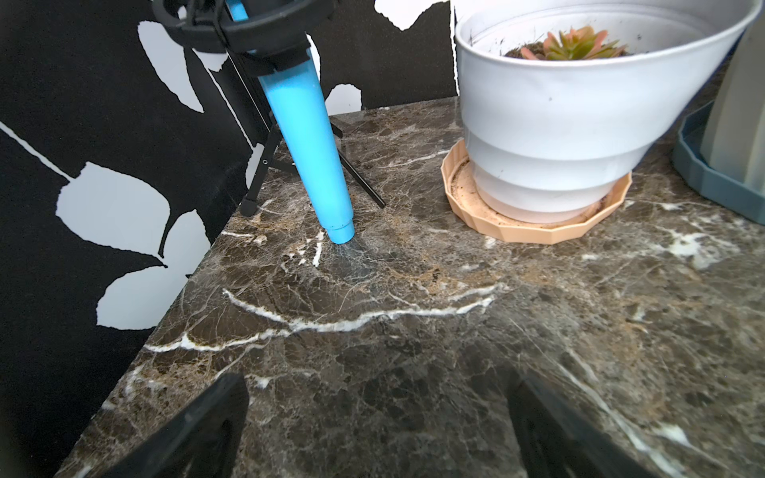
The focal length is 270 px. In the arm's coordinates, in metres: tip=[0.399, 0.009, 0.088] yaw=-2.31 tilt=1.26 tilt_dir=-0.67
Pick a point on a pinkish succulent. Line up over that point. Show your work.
Pinkish succulent: pixel (575, 43)
Spot straight below the gripper: (405, 430)
Error right in the picture ≈ 0.132 m
Error up in the picture ≈ 0.157 m
Picture right, in the arm's axes = (cos(yaw), sin(yaw)) = (cos(-2.31), sin(-2.31)) = (-0.674, -0.739)
Picture up, in the arm's axes = (-sin(yaw), cos(yaw)) = (0.739, -0.674)
Move = error right * picture right + error up * picture up = 0.132 * (-0.674, -0.739) + 0.157 * (0.739, -0.674) = (0.027, -0.203) m
Target = tip + move = (0.399, 0.009) + (0.027, -0.203) = (0.426, -0.194) m
Length of the move = sqrt(0.027^2 + (-0.203)^2) = 0.205 m
Lined up to begin with (within 0.02 m)? 0.205 >= 0.02, so no
